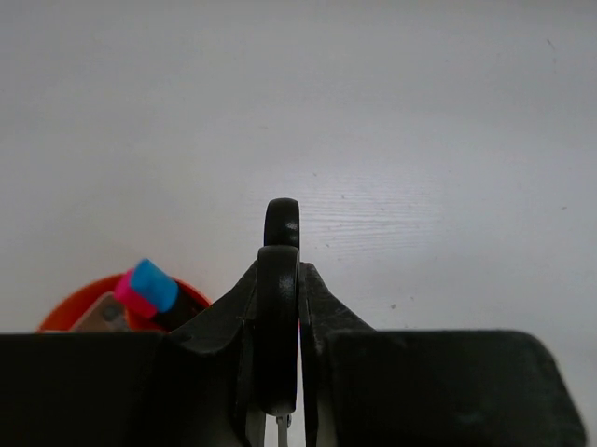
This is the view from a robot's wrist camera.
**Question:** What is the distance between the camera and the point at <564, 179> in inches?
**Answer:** 19.0

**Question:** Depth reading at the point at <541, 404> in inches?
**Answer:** 1.2

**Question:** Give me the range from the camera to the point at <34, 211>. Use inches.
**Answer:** 14.3

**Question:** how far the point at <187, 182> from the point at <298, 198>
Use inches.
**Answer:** 4.9

